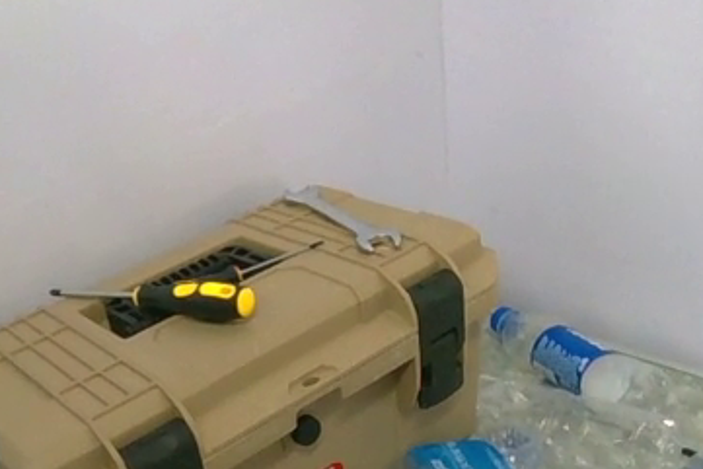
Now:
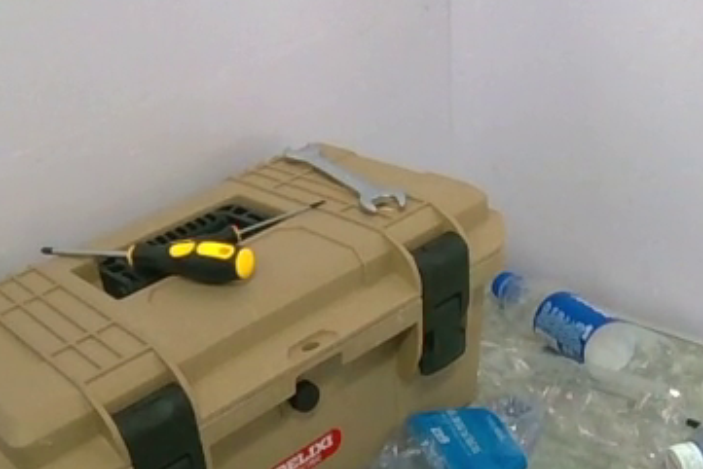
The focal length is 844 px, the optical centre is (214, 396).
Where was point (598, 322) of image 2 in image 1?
[594, 354]
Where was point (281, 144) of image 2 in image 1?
[280, 188]
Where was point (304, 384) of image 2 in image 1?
[305, 418]
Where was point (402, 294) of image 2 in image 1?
[398, 330]
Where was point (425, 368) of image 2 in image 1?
[424, 402]
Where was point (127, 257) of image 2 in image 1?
[133, 298]
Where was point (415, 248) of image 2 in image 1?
[411, 285]
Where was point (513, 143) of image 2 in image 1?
[507, 182]
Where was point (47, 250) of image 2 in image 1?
[55, 292]
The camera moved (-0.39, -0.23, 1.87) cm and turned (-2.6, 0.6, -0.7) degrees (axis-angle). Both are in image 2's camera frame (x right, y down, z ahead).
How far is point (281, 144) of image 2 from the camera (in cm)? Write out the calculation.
Same point in image 1: (280, 188)
Lens distortion: small
Corrected for the turn = (280, 188) rotated by (2.6, -0.6, 0.7) degrees = (275, 148)
Disparity in x = 275 - 281 = -6 px, too small to triangulate
Estimated depth ~ 81.8 cm
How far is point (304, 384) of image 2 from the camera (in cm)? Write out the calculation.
Same point in image 1: (305, 418)
Lens distortion: small
Corrected for the turn = (305, 418) rotated by (2.6, -0.6, 0.7) degrees = (296, 381)
Disparity in x = 296 - 304 = -8 px, too small to triangulate
Estimated depth ~ 61.1 cm
